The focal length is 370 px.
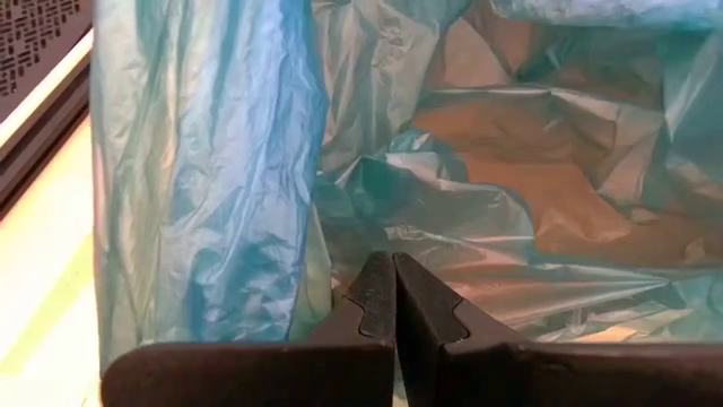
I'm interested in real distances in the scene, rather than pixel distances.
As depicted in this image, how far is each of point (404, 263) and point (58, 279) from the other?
0.28 metres

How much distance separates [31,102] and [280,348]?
0.37 meters

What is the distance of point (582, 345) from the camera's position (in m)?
0.04

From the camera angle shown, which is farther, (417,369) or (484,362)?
(417,369)

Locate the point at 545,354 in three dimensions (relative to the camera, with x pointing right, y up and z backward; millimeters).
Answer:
(17, -14, -35)

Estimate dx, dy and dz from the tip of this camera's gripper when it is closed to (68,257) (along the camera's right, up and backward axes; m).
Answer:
(-0.225, -0.017, -0.154)

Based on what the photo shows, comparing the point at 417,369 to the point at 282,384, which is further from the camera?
the point at 417,369

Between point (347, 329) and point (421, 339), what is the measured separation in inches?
0.74

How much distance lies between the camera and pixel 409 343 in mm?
81

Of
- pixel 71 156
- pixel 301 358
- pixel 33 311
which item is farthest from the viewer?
pixel 71 156

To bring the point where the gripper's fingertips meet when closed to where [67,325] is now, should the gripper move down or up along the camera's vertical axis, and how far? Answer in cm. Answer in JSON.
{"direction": "down", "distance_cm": 6.2}

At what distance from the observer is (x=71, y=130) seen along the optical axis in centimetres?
29.4

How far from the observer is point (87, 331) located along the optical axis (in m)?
0.25

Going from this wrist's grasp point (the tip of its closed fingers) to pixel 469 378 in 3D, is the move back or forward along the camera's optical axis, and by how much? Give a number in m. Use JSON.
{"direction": "back", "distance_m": 0.059}

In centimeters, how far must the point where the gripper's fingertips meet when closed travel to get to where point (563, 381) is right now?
7.4

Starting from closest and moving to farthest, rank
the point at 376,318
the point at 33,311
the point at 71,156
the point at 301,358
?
the point at 301,358
the point at 376,318
the point at 33,311
the point at 71,156

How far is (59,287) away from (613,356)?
32.7 cm

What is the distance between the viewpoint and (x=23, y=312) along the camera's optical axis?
24.3 cm

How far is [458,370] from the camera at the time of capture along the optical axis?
55mm

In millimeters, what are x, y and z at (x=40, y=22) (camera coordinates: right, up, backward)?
(-462, 263, -517)

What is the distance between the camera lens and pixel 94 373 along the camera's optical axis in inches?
9.60

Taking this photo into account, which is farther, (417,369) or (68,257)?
(68,257)

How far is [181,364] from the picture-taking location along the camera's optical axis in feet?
0.11

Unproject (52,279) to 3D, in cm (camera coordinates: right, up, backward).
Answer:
(-22.0, -5.1, -25.5)

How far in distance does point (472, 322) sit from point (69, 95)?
14.46 inches

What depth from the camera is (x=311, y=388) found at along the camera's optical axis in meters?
0.04

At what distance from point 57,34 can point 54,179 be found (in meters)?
0.39
